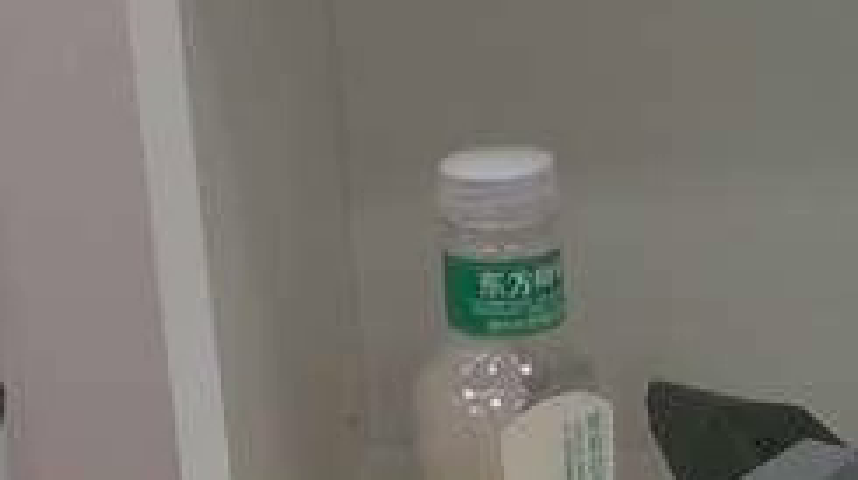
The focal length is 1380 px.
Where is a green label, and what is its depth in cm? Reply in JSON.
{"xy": [499, 299], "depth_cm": 45.8}
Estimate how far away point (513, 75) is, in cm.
66.5
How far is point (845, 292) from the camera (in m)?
0.648
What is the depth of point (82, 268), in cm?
75.2
